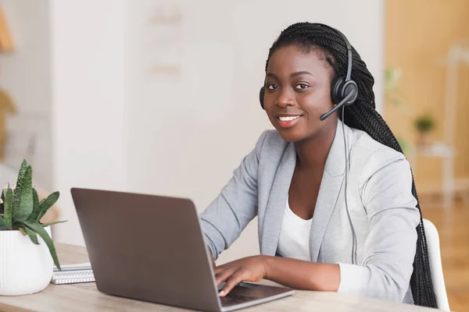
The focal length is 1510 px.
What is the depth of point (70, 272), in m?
3.332
